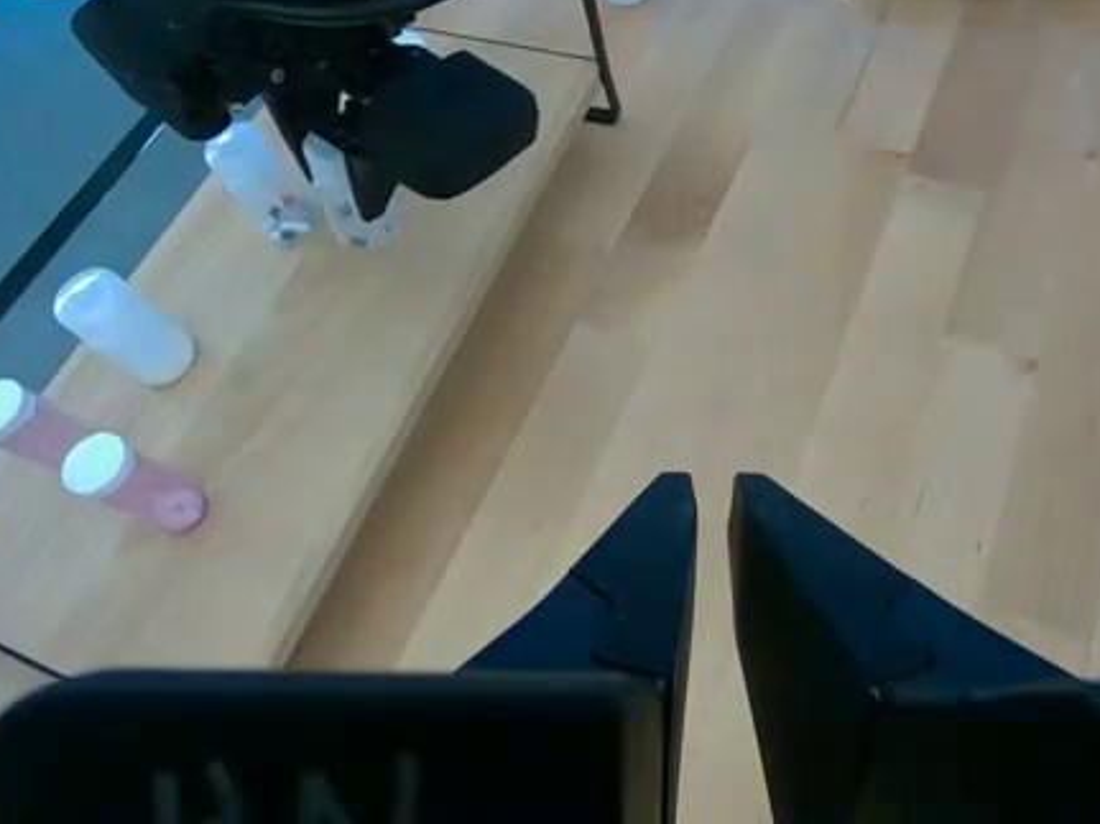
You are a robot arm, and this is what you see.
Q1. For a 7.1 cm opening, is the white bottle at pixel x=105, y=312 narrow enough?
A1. Yes

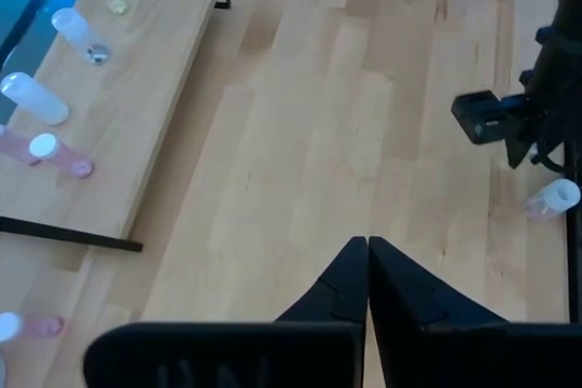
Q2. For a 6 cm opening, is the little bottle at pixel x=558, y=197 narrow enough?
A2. Yes

